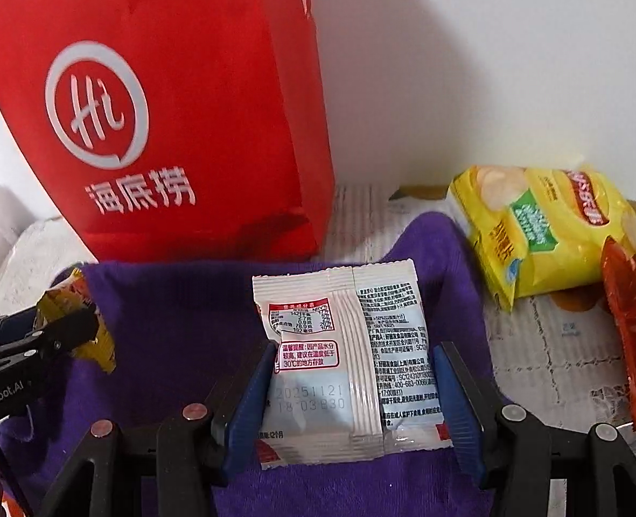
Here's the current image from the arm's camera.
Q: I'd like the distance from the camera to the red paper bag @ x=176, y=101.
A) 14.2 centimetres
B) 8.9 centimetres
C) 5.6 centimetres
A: A)
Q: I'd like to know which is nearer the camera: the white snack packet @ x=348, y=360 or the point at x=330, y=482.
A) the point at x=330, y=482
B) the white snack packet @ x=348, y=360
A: B)
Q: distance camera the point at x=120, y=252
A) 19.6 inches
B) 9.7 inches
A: B)
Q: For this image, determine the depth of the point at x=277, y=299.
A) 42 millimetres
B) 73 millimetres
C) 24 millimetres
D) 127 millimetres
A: D)
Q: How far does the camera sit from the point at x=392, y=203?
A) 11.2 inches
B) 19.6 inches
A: A)
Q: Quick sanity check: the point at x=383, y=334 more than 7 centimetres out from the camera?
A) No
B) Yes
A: B)
